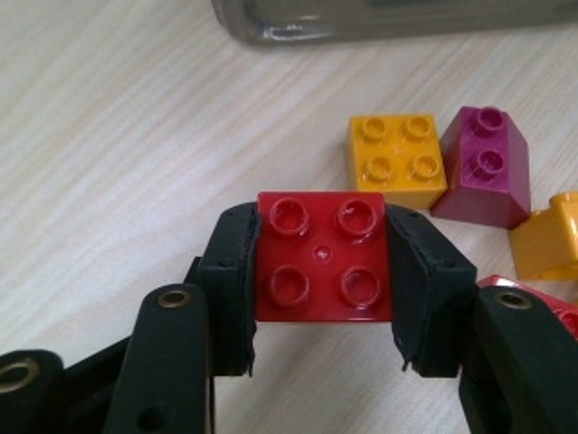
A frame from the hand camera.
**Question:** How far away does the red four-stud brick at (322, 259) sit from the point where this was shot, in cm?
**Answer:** 9.9 cm

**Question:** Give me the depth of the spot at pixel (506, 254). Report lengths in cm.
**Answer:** 14.9 cm

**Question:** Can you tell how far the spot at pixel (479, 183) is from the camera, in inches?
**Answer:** 5.0 in

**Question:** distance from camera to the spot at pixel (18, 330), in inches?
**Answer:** 5.5 in

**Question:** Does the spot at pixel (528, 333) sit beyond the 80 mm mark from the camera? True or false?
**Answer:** false

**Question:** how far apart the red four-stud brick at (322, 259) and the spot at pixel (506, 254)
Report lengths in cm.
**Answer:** 8.9 cm

